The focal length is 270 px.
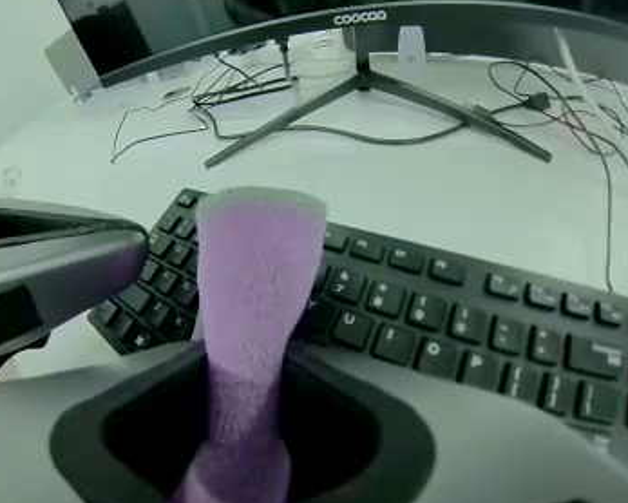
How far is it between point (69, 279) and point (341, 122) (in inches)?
11.09

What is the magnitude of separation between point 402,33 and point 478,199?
31.4cm

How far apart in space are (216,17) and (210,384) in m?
0.281

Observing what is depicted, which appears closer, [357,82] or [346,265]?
[346,265]

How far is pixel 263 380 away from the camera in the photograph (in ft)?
0.309

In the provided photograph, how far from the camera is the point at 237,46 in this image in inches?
8.11

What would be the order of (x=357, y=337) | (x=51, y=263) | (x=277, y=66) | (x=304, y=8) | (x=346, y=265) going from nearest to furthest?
(x=51, y=263) → (x=357, y=337) → (x=346, y=265) → (x=304, y=8) → (x=277, y=66)

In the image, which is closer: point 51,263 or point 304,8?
point 51,263

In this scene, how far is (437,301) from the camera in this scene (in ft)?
0.410

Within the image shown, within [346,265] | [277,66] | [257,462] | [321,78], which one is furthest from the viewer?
[277,66]

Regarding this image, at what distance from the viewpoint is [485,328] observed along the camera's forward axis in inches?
4.56

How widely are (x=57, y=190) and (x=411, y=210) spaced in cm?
47.0

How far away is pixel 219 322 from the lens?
97 mm

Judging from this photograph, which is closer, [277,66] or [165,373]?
[165,373]

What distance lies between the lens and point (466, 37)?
32.0 centimetres

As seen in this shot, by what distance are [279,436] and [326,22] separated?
11.06 inches

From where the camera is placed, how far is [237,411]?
9.1 cm

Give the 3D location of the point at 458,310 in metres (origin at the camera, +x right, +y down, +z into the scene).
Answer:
(0.065, 0.027, 0.121)

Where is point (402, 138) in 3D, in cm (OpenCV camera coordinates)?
(8.8, -10.4, 24.9)

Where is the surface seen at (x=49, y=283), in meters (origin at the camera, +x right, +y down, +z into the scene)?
(-0.084, 0.014, 0.063)

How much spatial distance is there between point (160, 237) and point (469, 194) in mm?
231

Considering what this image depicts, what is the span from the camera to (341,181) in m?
0.225

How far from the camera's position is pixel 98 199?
0.260 meters
